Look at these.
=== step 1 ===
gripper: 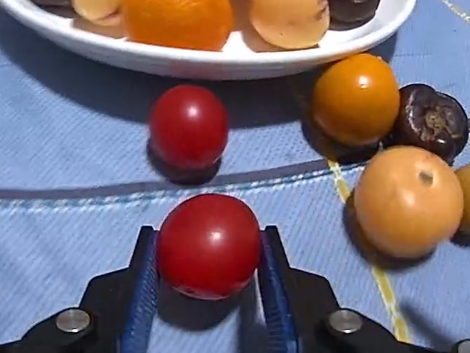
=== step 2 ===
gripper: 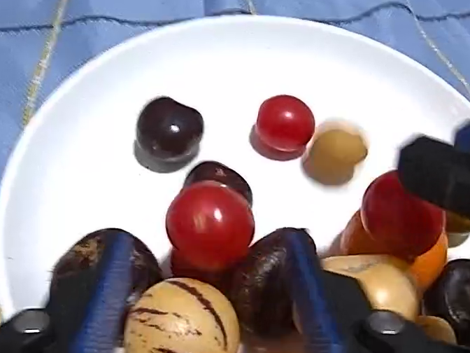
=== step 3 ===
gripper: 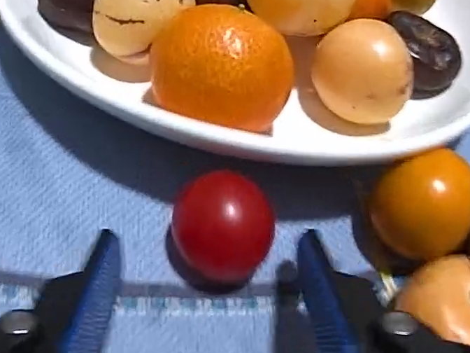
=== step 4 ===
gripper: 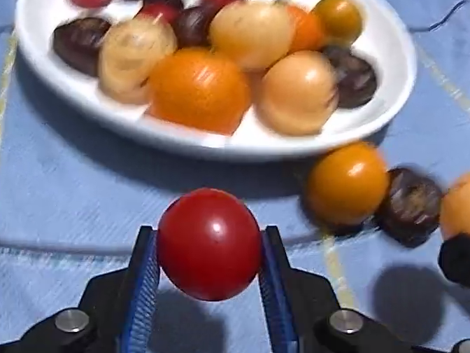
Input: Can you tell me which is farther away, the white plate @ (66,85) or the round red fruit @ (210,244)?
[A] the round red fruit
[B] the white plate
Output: B
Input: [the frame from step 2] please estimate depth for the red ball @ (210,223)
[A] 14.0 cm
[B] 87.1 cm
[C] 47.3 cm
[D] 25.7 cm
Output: A
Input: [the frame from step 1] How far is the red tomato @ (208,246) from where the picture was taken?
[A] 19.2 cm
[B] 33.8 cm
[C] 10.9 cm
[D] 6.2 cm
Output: C
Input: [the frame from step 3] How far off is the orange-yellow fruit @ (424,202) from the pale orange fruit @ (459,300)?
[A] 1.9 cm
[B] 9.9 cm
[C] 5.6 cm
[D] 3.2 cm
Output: D
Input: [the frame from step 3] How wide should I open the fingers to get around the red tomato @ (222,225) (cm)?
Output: 3.0 cm.
